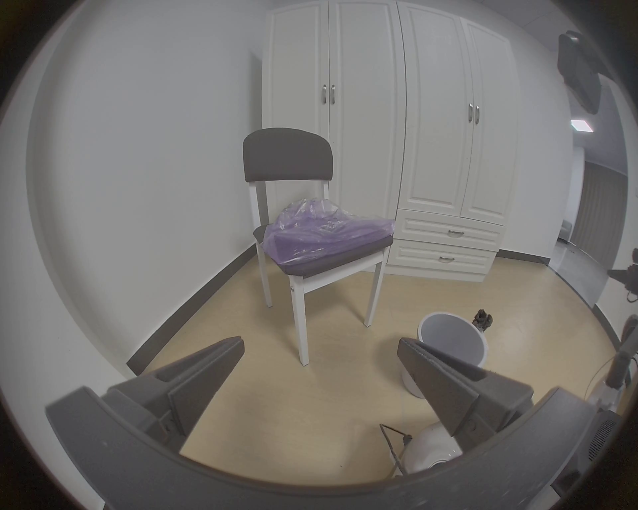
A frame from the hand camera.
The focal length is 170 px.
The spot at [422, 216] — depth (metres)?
Depth: 0.887 m.
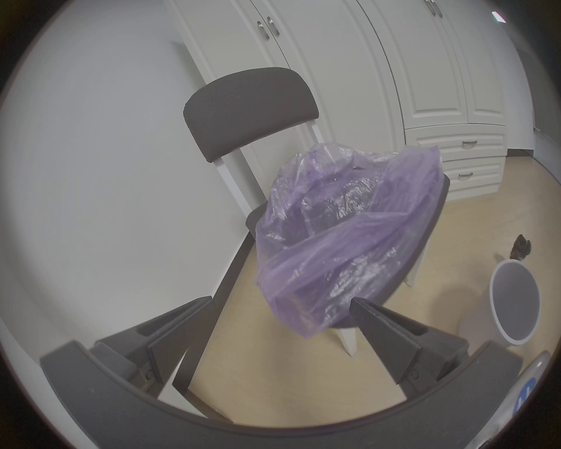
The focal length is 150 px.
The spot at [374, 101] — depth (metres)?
Depth: 0.451 m.
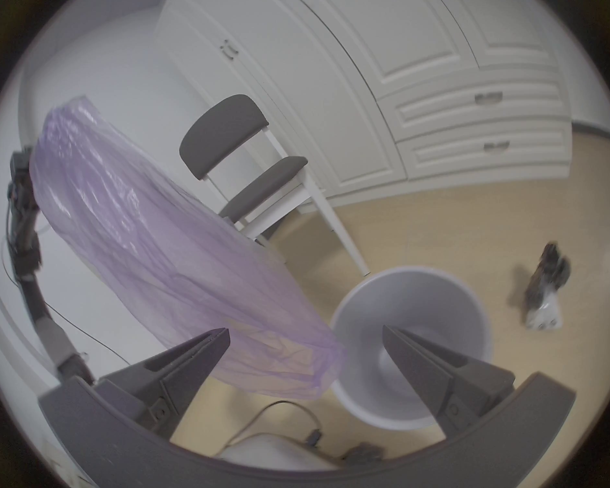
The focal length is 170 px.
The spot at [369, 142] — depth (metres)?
Depth: 0.625 m.
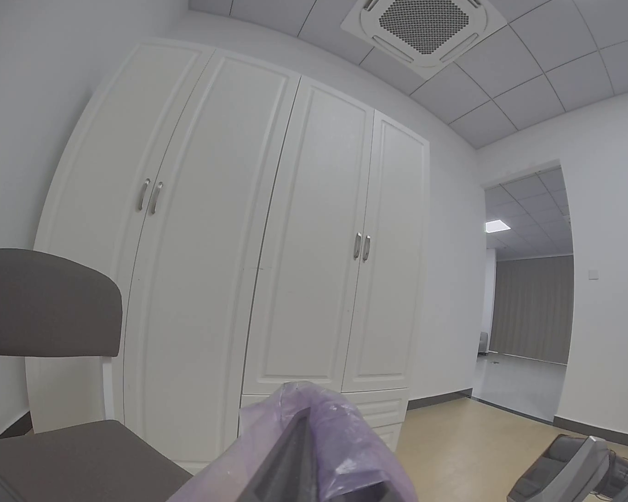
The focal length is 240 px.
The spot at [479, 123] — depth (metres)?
Depth: 2.167 m.
